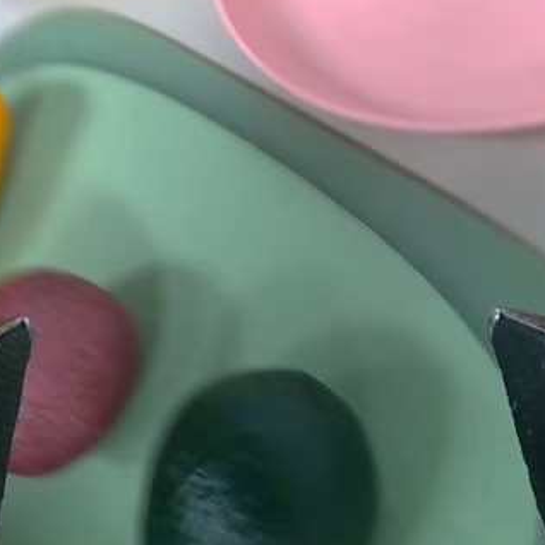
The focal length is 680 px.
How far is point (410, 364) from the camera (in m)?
0.189
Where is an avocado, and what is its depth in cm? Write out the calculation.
Position in the image: (261, 520)
Edges: (146, 533), (371, 533)
Apparent size = 371 − 146 = 225 px
Real size ≈ 5.3 cm
Distance from the camera = focal length × real size / apparent size = 680 × 5.3 / 225 = 16.0 cm
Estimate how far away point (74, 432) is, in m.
0.195
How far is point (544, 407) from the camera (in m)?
0.087
